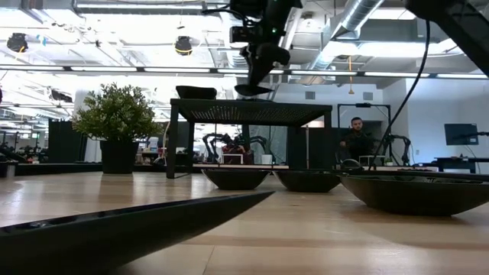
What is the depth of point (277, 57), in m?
0.476
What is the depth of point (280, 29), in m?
0.530
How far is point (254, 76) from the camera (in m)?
0.556
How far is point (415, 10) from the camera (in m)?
0.465
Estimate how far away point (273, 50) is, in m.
0.470
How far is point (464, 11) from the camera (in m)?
0.404
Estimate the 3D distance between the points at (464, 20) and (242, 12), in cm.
40.4
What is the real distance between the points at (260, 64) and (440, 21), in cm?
33.2
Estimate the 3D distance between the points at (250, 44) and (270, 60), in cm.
7.0
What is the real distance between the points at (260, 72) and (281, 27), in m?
0.102
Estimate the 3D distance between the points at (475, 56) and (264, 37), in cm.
36.6
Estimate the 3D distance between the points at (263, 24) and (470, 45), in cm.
35.9
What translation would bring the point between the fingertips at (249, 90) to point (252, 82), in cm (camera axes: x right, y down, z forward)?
0.7, -1.5, -1.3
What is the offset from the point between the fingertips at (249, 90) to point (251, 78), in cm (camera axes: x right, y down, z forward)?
0.5, -2.4, -1.9
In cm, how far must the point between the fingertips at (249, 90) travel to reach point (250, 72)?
4.0
